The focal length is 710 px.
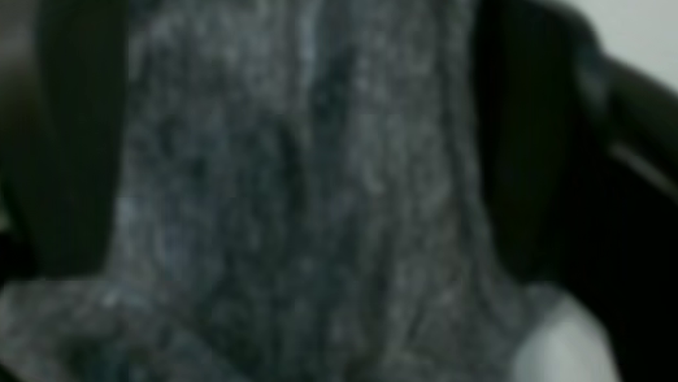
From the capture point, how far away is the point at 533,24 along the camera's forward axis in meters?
0.088

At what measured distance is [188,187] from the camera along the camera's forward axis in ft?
0.369

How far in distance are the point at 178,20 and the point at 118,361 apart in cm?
5.6

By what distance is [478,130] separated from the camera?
104 mm

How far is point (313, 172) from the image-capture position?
110 mm

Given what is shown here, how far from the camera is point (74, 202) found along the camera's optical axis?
85mm

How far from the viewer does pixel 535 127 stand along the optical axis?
9.0cm

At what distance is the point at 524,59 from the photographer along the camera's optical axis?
0.091m

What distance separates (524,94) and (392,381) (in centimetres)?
5.1

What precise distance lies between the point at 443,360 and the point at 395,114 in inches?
1.50

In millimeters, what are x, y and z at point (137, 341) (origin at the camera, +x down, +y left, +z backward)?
(24, 33, -119)

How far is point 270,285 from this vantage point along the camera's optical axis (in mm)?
116

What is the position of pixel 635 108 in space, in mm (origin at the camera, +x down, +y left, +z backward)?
(-9, -32, -79)

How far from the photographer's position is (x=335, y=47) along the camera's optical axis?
10.5cm

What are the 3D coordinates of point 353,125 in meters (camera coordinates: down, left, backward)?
(-0.010, -0.002, -0.107)

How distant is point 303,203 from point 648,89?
0.052 m

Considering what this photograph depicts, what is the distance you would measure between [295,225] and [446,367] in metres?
0.031
